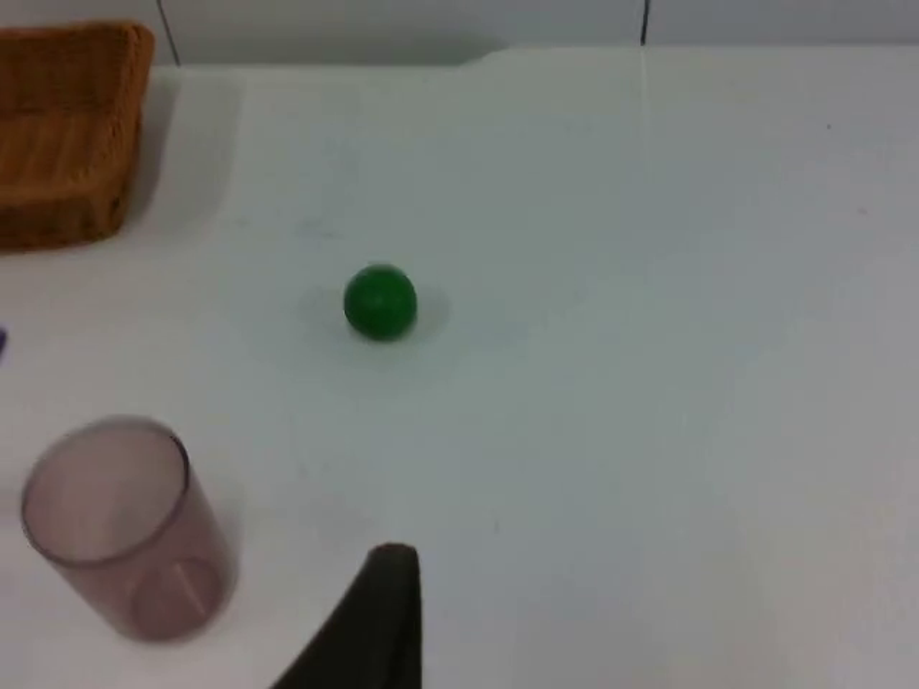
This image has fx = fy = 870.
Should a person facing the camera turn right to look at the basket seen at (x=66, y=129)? yes
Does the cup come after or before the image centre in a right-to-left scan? after
